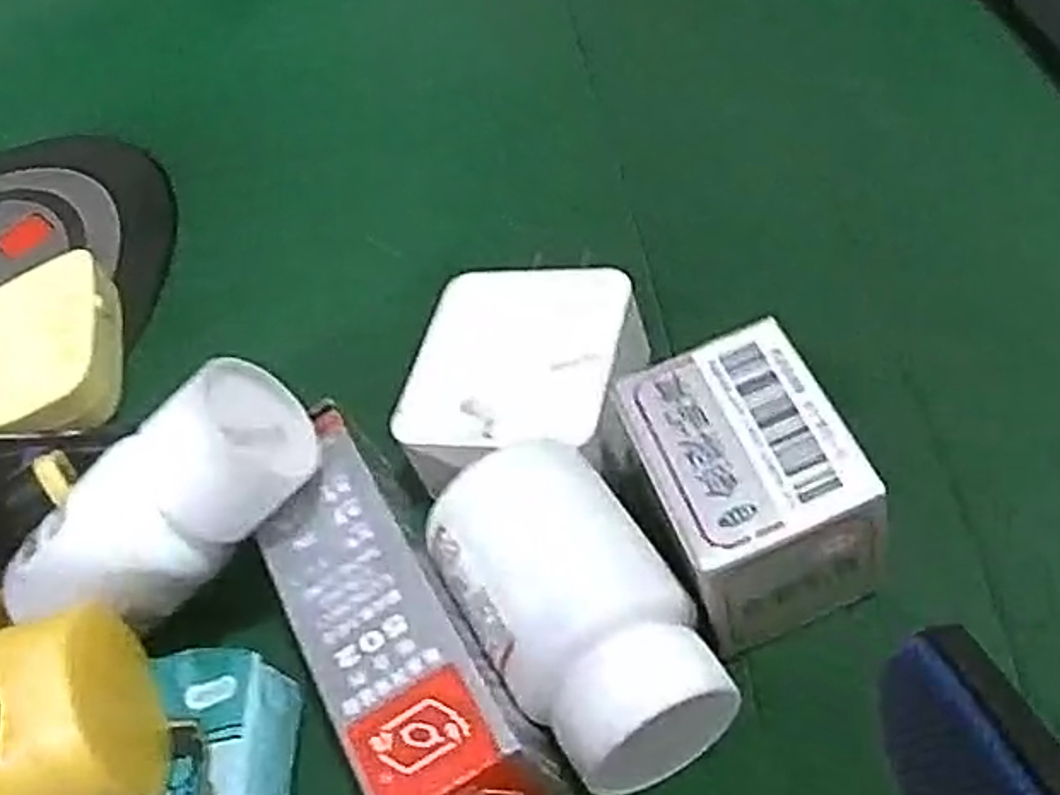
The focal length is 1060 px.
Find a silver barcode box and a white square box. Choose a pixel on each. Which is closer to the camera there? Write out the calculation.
Silver barcode box: pixel (766, 493), depth: about 16.8 cm
White square box: pixel (520, 354), depth: about 22.7 cm
Depths: 16.8 < 22.7
Closer: silver barcode box
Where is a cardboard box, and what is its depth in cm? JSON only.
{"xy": [445, 756], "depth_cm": 16.2}
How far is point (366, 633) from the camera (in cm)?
18.3
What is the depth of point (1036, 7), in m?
0.28
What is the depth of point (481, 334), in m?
0.23
